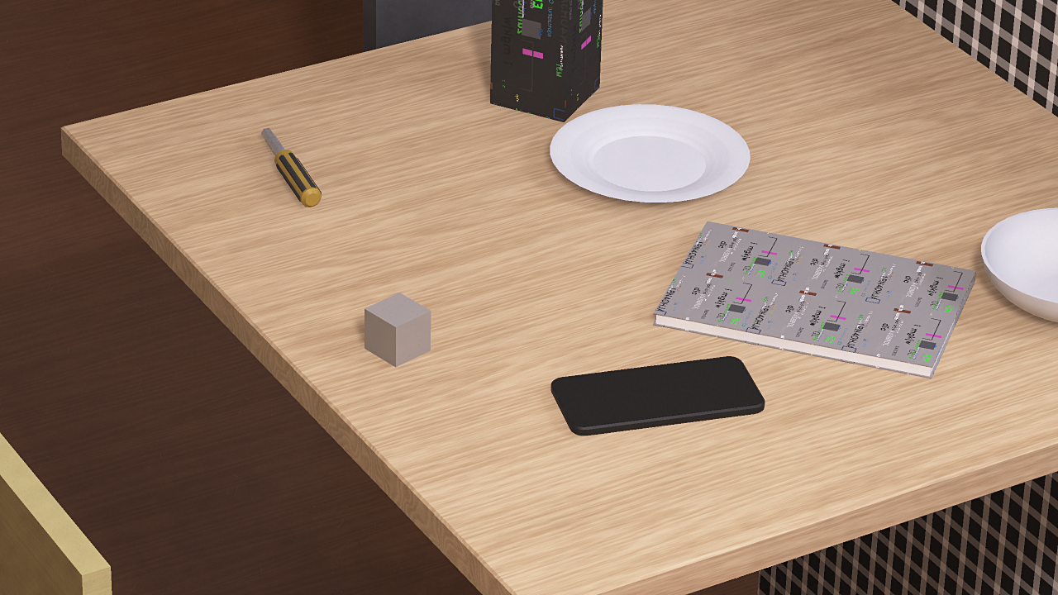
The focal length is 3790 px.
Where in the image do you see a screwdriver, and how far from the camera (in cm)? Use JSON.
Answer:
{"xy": [293, 171], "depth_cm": 311.6}

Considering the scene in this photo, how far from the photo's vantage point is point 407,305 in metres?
2.906

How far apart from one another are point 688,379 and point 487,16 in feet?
5.473

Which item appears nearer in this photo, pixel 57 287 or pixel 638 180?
pixel 638 180

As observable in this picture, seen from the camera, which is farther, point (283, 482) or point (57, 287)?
point (57, 287)

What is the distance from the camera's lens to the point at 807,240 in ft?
10.020

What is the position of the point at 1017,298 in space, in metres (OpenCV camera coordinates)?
(0.380, 0.001, 2.947)

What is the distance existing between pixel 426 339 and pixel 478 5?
1.609 meters

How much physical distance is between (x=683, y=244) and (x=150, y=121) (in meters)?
0.484

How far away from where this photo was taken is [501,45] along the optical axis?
322.5 centimetres

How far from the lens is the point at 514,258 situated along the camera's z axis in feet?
9.975

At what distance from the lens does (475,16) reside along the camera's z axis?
14.696 feet

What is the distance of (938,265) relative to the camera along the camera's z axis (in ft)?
9.923

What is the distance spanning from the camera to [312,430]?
4.496m

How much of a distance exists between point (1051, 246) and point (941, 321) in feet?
0.492

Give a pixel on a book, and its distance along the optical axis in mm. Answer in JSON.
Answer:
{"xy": [817, 299], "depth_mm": 2976}

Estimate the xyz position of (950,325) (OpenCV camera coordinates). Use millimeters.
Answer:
(328, 22, 2948)

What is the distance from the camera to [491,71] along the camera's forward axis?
324.2 centimetres

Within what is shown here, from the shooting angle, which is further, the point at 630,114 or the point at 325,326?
the point at 630,114
